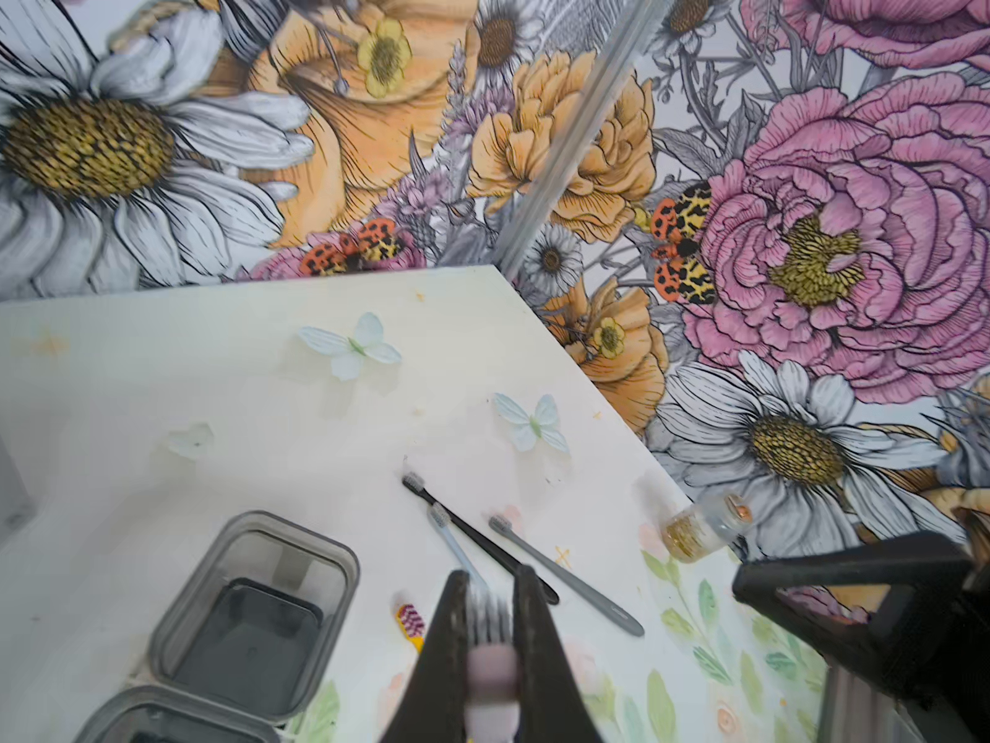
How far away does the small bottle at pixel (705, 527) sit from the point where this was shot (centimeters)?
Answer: The small bottle at pixel (705, 527) sits about 48.2 cm away.
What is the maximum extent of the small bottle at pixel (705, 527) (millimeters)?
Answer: Estimated 103 mm.
